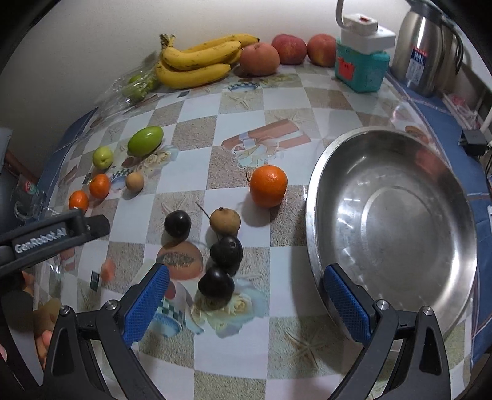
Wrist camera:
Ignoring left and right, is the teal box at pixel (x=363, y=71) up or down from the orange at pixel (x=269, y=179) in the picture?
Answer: up
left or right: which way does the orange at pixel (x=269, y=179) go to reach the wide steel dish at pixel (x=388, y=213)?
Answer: right
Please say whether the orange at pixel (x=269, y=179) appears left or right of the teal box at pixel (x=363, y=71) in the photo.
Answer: left
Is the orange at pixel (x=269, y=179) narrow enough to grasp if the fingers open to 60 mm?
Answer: yep
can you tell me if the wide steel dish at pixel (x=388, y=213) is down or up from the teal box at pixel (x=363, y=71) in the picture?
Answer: down
